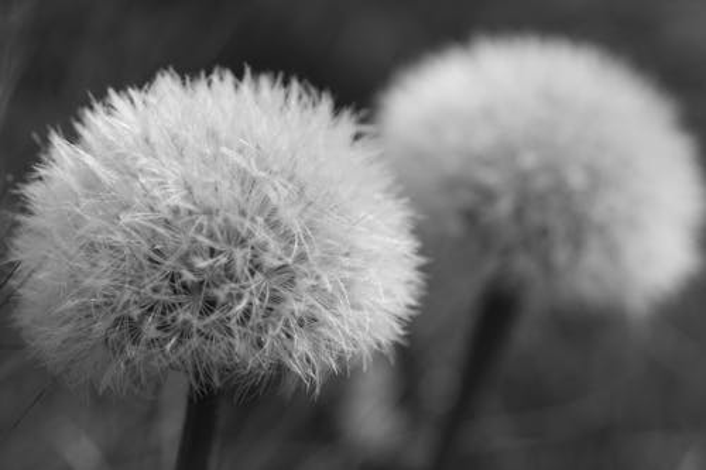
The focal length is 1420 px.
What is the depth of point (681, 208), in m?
0.217
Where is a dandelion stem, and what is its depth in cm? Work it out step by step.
Position in the image: (479, 362)
Endpoints: (438, 469), (510, 282)
Size in the image = √((510 - 438)² + (469 - 282)²) = 200 px
Real size ≈ 3.1 cm
Distance from the camera = focal length × real size / size in the image = 1420 × 3.1 / 200 = 22.0 cm
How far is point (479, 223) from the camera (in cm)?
20.3
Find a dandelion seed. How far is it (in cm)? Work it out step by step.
Position in the image: (212, 237)
Endpoints: (12, 251), (410, 226)
Size in the image = √((410 - 12)² + (251 - 226)²) = 399 px
Real size ≈ 4.2 cm
Distance from the camera = focal length × real size / size in the image = 1420 × 4.2 / 399 = 14.9 cm
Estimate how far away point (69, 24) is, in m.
0.238
